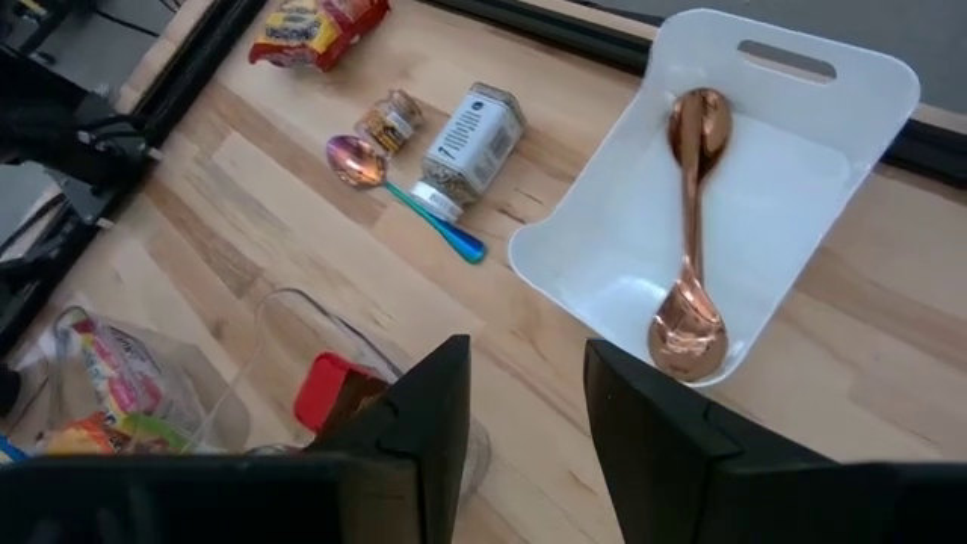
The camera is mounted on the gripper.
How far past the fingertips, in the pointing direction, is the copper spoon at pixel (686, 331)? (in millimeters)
138 mm
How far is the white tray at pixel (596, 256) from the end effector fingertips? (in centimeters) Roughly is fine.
26 cm
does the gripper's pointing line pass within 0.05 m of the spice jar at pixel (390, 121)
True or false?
false
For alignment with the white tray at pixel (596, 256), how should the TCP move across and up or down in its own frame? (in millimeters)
right by 69 mm; down by 55 mm
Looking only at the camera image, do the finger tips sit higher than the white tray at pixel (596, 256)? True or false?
false
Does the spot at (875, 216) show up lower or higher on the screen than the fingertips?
higher
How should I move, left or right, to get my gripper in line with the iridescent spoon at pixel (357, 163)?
left
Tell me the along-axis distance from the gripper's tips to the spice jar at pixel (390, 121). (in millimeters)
358 mm
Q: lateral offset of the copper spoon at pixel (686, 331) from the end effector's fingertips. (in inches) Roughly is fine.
right by 4 in
